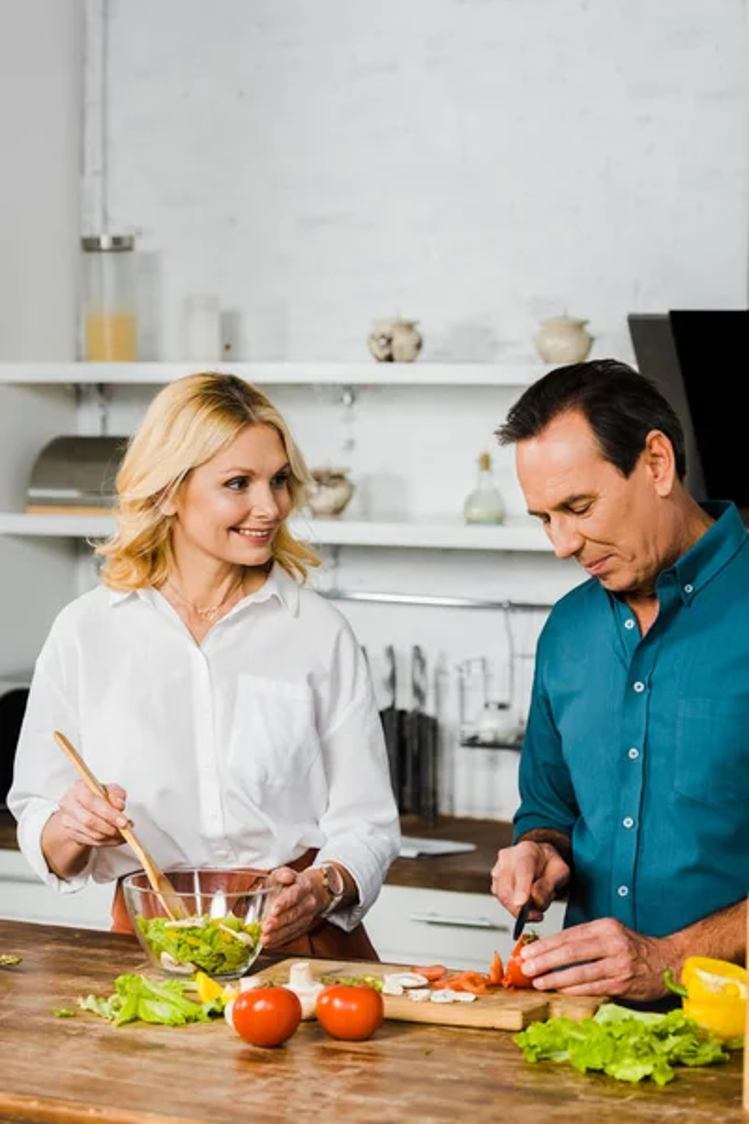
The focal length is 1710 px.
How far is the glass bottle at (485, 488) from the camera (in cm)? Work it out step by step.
Endpoints: (485, 452), (484, 525)
Physical span ≈ 19.5 cm
Span in pixels = √((485 - 484)² + (525 - 452)²) = 73 px
Depth = focal length × physical span / span in pixels = 1710 × 19.5 / 73 = 456.8 cm
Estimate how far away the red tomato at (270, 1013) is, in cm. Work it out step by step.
Endpoints: (230, 1016), (302, 1016)
Physical span ≈ 8.8 cm
Span in pixels = 302 - 230 = 72 px
Depth = focal length × physical span / span in pixels = 1710 × 8.8 / 72 = 209.0 cm
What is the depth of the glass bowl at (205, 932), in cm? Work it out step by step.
Endpoints: (123, 894), (270, 894)
Physical span ≈ 20.3 cm
Span in pixels = 270 - 123 = 147 px
Depth = focal length × physical span / span in pixels = 1710 × 20.3 / 147 = 236.1 cm
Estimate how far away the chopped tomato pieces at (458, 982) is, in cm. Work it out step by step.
Endpoints: (438, 981), (490, 989)
Physical span ≈ 7.1 cm
Span in pixels = √((490 - 438)² + (989 - 981)²) = 53 px
Depth = focal length × physical span / span in pixels = 1710 × 7.1 / 53 = 229.1 cm
